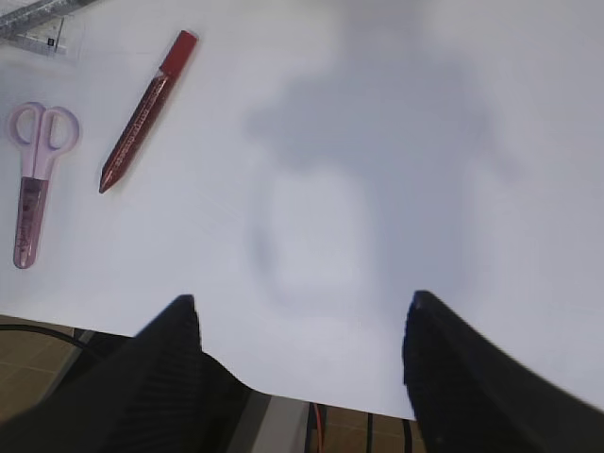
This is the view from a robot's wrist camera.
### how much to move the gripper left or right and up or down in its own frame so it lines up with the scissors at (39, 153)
To line the gripper up with the scissors at (39, 153) in its own frame, it should move 7.4 inches to the left and 1.3 inches down.

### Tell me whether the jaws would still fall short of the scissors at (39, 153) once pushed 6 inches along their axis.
Yes

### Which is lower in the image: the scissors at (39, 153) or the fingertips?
The fingertips are lower in the image.

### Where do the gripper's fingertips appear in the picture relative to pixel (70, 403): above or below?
The gripper's fingertips appear above pixel (70, 403) in the picture.

